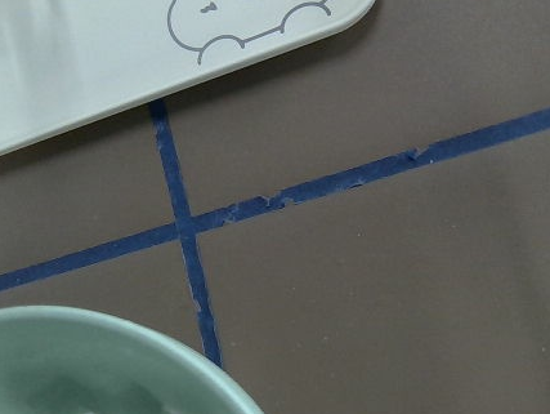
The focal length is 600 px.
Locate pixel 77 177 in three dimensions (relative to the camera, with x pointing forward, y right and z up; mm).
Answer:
(361, -119, 18)

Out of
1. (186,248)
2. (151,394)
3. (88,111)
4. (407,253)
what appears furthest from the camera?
(88,111)

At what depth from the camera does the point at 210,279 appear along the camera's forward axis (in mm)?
330

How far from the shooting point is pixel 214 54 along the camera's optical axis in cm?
34.5

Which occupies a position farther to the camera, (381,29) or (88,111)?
(88,111)

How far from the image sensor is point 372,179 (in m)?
0.31

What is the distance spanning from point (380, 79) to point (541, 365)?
164 millimetres

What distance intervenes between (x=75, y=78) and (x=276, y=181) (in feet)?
0.47

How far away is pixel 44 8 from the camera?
381 millimetres

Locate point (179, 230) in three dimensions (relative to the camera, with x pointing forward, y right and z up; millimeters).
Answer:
(339, -54, -13)

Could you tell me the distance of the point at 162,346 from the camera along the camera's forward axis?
7.39 inches

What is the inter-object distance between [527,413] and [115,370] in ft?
0.66

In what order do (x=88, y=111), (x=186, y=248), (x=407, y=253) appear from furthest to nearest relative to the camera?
1. (x=88, y=111)
2. (x=186, y=248)
3. (x=407, y=253)

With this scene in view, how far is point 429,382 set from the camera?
0.29 meters

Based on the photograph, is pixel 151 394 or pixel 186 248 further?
pixel 186 248

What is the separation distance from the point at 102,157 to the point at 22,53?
91 millimetres

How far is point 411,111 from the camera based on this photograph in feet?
1.03

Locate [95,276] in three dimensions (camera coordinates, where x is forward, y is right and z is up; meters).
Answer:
(0.349, -0.106, -0.041)

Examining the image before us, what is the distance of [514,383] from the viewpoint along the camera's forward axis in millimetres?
283

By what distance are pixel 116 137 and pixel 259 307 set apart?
0.13m

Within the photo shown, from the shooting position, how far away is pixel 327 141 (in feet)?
1.06
